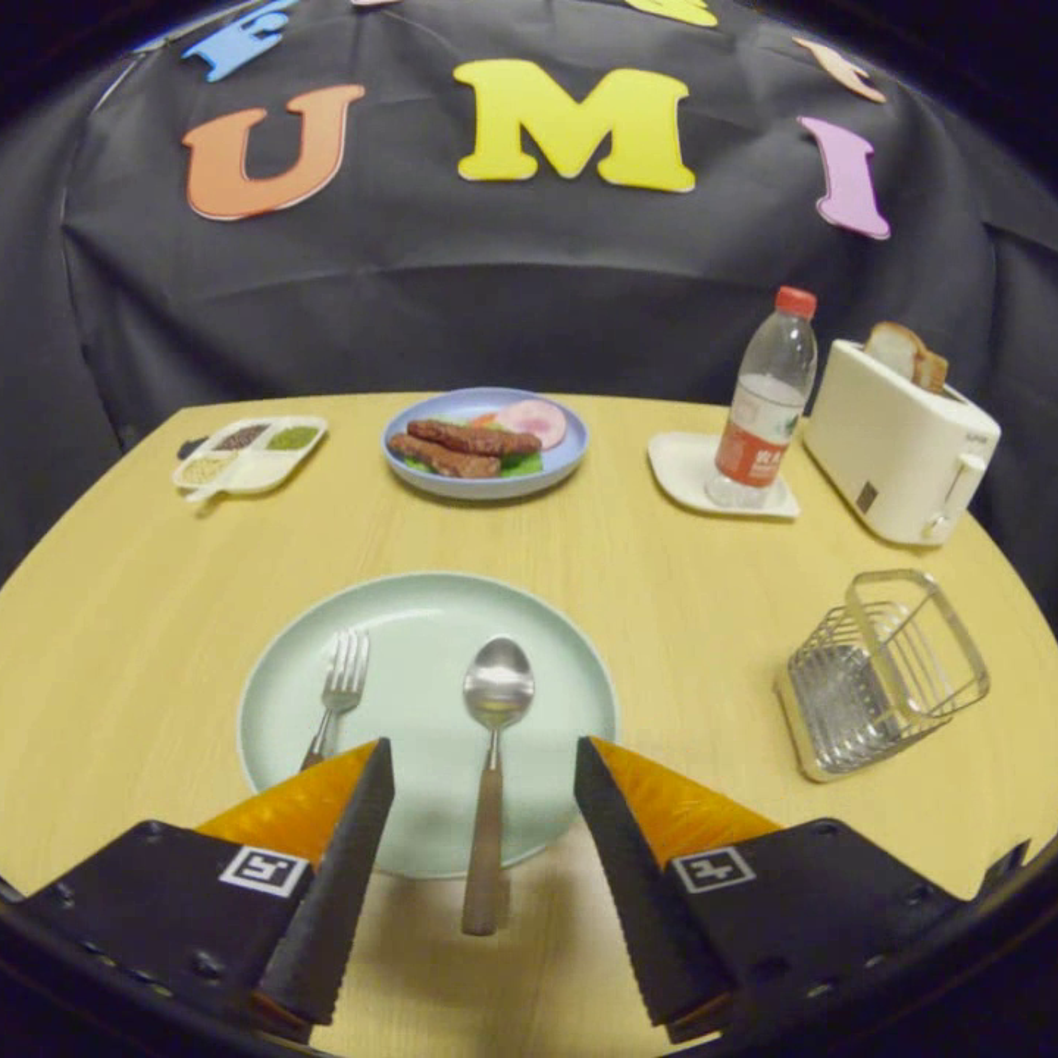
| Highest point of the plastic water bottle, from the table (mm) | 221 |
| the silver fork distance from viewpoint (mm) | 251 |
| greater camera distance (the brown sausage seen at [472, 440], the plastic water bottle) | brown sausage |
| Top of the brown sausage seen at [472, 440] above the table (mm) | 38 |
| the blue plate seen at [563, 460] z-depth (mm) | 448 |
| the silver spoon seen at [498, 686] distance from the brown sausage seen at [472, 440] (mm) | 263 |
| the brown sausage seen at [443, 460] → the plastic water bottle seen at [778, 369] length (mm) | 294 |
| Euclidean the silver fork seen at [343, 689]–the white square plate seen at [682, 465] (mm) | 387 |
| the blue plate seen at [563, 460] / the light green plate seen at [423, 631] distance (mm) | 247 |
